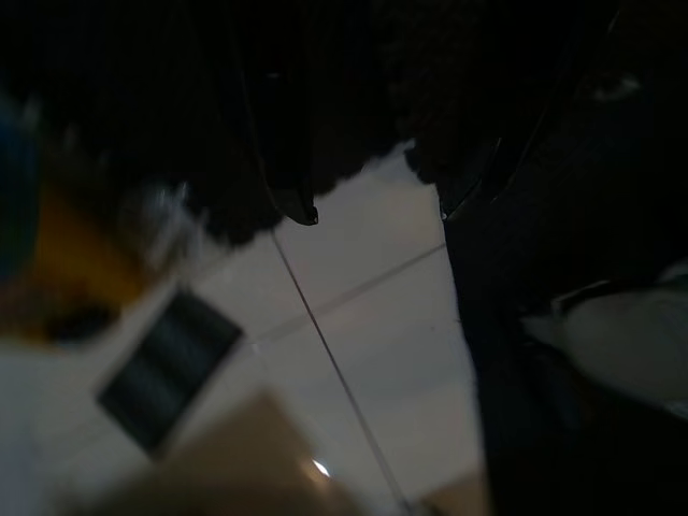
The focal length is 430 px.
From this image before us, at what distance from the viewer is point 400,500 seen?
0.567 meters

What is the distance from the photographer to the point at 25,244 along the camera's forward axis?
0.468m

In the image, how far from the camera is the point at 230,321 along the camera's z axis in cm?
68.5

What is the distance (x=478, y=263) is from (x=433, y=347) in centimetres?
14.2

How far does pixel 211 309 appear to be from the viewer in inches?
27.10

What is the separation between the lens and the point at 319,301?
0.674m

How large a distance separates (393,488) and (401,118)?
506mm

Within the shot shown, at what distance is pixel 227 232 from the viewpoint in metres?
0.686

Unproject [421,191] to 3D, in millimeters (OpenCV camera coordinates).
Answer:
(126, -124, 695)

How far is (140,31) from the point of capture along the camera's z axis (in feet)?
1.367

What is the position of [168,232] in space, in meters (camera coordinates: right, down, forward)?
(-0.274, -0.056, 0.665)

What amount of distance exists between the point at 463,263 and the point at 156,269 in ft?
1.616

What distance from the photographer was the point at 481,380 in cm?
58.6

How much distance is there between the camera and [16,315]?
55.2cm

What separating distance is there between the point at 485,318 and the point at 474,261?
0.087 meters

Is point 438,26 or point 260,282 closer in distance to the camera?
point 438,26

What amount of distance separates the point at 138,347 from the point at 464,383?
1.656ft

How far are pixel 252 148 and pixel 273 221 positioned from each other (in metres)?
0.649

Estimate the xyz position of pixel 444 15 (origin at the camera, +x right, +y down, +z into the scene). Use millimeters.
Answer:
(117, -296, 496)
